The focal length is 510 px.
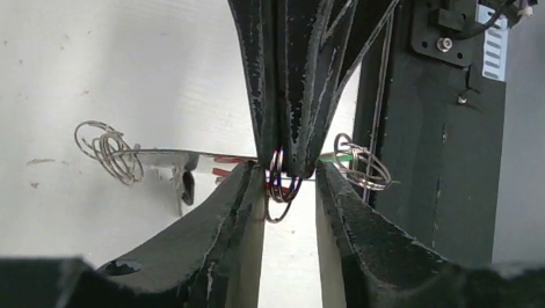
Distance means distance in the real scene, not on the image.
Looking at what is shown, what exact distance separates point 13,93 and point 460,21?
383 mm

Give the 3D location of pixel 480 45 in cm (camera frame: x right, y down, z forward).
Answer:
(20.5, -10.6, 47.9)

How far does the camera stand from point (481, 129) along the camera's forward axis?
1.558 ft

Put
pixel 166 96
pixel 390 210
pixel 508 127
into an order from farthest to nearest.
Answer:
pixel 508 127, pixel 390 210, pixel 166 96

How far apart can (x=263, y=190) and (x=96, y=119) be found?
268 millimetres

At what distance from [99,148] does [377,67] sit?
0.804 feet

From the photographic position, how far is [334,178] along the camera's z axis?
0.411 feet

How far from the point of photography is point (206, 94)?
15.47 inches

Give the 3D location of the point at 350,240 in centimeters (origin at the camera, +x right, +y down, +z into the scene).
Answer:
(1.4, 1.5, 8.8)

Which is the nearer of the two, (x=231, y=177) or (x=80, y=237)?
(x=231, y=177)

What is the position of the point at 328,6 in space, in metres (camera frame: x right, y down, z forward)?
(0.013, -0.034, 0.112)

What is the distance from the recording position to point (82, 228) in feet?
1.183

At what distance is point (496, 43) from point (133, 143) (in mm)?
361

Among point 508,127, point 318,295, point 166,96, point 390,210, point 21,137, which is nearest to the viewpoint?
point 21,137

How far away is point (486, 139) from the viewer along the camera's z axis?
0.476 m

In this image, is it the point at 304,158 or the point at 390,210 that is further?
the point at 390,210

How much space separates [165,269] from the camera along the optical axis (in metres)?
0.075

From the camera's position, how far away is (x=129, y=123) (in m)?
0.374

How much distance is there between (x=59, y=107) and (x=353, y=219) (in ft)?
1.027

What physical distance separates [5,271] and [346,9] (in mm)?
110

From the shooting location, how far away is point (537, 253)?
1.599ft

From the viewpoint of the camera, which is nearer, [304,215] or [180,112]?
[180,112]

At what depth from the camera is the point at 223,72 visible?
398mm
